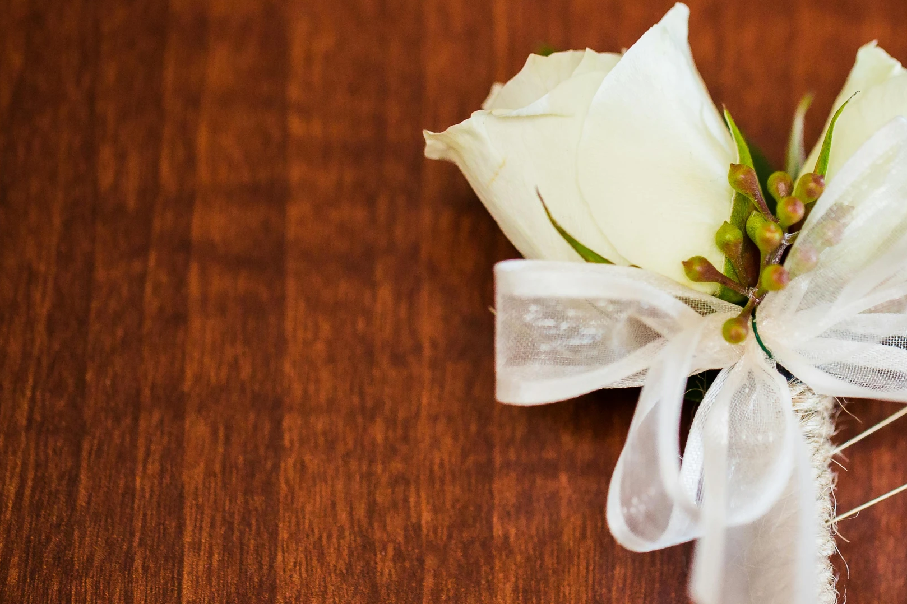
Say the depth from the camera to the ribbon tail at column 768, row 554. 7.0 in.
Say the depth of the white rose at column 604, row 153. 6.9 in.
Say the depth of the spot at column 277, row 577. 7.4 in.
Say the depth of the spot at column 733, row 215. 6.9 in.
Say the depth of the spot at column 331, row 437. 7.6 in.
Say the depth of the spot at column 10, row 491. 7.4 in.
